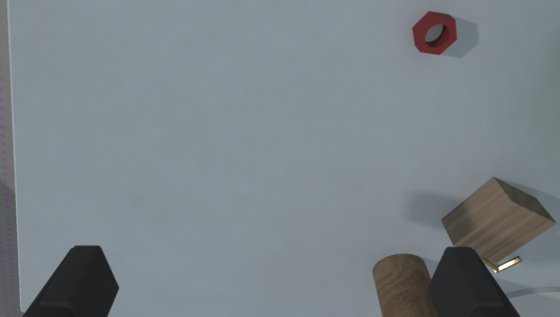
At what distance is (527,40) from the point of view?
12.8cm

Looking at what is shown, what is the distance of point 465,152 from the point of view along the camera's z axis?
160 millimetres

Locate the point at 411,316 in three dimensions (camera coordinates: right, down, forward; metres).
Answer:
(0.068, 0.082, 0.177)

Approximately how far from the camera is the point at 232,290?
0.773 feet

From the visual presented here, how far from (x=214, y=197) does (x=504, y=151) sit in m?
0.143

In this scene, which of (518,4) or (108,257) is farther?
(108,257)

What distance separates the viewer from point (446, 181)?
0.171m

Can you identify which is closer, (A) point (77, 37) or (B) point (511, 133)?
(A) point (77, 37)

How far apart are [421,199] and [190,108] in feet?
0.412

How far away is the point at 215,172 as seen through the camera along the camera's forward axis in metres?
0.170

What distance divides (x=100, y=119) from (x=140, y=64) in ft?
0.118

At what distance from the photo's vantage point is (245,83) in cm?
14.1

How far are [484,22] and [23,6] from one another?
168 mm

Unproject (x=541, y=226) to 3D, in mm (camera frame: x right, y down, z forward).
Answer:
(126, 33, 164)

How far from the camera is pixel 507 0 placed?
0.119 m

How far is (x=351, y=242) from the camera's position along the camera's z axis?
20.1 cm

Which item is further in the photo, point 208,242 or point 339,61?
point 208,242
